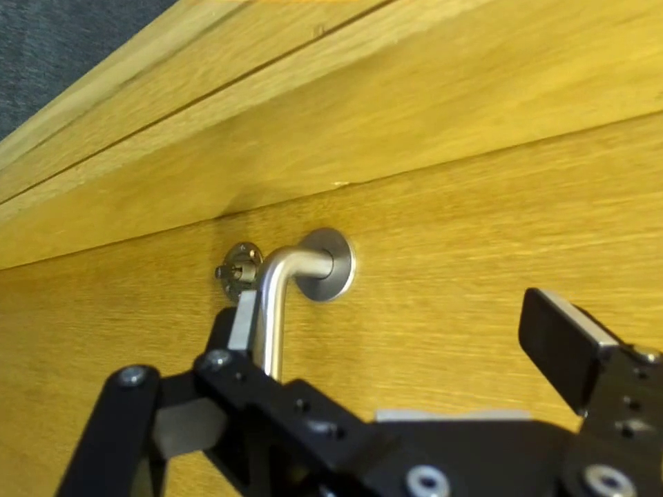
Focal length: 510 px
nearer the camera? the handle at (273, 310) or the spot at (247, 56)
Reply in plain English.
It looks like the spot at (247, 56) is nearer.
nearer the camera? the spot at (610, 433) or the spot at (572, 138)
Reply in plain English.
It looks like the spot at (610, 433) is nearer.
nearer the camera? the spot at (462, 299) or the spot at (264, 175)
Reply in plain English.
It looks like the spot at (462, 299) is nearer.
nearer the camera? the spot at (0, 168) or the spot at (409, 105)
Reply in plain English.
It looks like the spot at (409, 105) is nearer.
